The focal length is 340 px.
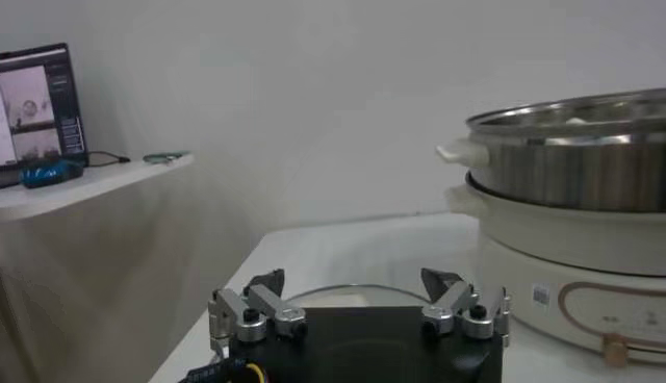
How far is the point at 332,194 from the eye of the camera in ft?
2.53

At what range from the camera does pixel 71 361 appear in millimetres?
1000

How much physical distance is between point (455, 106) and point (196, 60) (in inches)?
21.74

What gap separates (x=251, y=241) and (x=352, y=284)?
15.43 inches

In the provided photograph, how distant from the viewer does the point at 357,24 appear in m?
0.67

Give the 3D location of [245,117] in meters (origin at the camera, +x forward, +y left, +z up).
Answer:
(0.747, 0.199, 0.170)

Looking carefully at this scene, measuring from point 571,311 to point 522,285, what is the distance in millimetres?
47

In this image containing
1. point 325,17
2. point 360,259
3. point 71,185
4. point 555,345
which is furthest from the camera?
point 325,17

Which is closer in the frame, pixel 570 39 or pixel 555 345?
pixel 555 345

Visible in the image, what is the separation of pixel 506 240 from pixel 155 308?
35.40 inches

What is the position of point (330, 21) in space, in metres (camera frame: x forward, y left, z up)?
(0.675, 0.012, 0.343)

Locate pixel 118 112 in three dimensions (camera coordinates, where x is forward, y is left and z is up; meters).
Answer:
(0.779, 0.502, 0.188)

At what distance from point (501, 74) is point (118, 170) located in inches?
28.42

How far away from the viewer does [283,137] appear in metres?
0.75

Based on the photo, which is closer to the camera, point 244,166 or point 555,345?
point 555,345

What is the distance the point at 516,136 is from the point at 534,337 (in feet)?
0.68

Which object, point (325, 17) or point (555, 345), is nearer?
point (555, 345)

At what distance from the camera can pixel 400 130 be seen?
0.72m

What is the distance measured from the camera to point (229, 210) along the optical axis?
2.660 ft

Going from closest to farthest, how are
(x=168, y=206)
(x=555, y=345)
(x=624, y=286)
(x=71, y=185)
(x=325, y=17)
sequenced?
(x=624, y=286)
(x=555, y=345)
(x=71, y=185)
(x=325, y=17)
(x=168, y=206)

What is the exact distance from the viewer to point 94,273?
90.7 centimetres

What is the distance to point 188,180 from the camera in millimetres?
803

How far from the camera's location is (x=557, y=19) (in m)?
0.62
